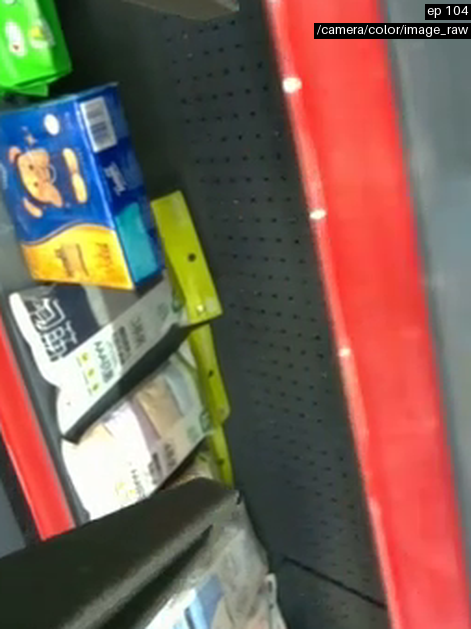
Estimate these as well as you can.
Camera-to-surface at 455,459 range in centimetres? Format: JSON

{"estimate_cm": 29.8}

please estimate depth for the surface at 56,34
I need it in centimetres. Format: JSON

{"estimate_cm": 45.5}

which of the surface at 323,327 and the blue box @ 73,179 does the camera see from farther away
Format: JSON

{"estimate": "surface at 323,327"}

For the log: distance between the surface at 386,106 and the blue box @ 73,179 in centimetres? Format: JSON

{"estimate_cm": 30.3}

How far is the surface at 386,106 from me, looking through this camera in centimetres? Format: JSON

{"estimate_cm": 22.9}

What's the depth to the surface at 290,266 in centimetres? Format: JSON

{"estimate_cm": 66.4}

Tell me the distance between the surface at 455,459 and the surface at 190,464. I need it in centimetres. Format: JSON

{"estimate_cm": 51.6}

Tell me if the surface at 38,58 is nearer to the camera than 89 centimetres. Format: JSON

{"estimate": true}

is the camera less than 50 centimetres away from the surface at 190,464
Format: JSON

{"estimate": false}

